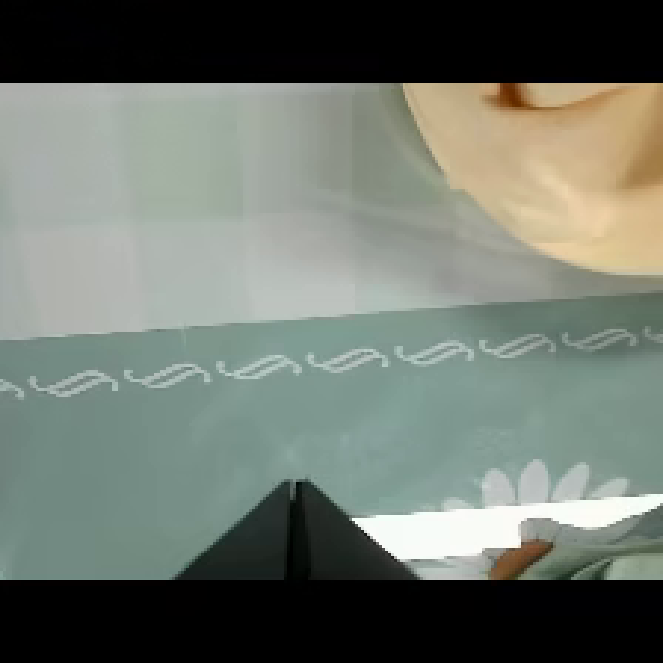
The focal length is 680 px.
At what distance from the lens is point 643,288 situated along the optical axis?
0.977ft

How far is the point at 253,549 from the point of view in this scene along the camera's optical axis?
0.14 m

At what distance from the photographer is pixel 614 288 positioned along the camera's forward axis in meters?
0.29

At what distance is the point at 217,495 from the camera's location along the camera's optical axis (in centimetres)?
30.4

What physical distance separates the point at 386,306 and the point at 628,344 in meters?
0.12

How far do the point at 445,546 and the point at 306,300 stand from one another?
14.4 centimetres

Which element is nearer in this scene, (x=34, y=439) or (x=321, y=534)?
(x=321, y=534)

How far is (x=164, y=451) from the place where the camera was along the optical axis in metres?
0.29

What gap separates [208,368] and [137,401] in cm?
3.3

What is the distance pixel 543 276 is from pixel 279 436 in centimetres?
13.2

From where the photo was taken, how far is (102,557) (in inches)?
12.06

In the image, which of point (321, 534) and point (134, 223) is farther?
point (134, 223)

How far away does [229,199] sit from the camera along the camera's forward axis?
0.845 ft

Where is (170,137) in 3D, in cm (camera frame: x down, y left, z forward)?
(-8.4, 4.3, 24.6)

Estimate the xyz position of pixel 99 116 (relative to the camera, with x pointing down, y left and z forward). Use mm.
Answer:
(-89, 67, 240)

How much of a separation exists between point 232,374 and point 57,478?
8.7cm

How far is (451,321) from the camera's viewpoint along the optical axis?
0.29 metres

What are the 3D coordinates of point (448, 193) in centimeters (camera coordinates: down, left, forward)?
(-6.9, -6.4, 27.0)

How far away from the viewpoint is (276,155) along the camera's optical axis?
254mm

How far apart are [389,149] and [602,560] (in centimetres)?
23.2
